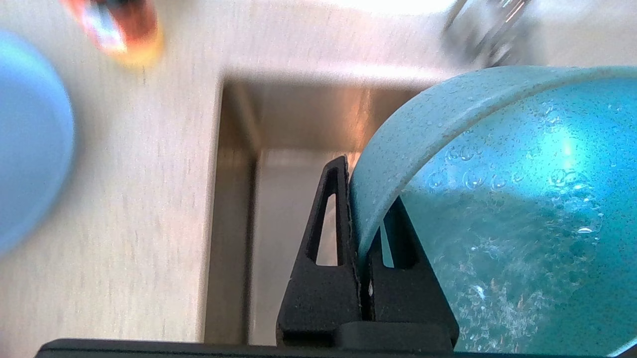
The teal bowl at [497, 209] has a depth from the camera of 17.0 cm.
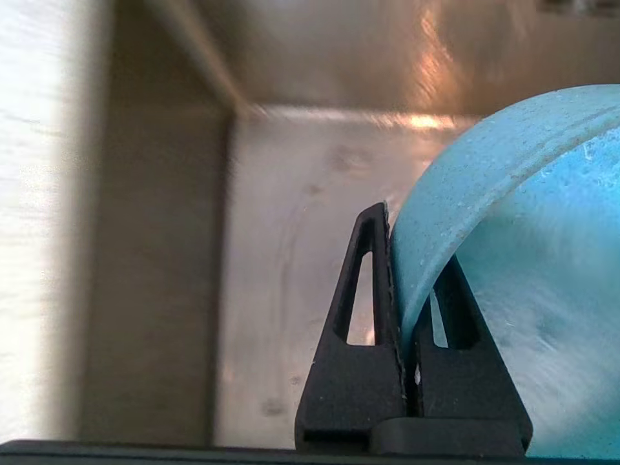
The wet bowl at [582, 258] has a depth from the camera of 15.8 cm.
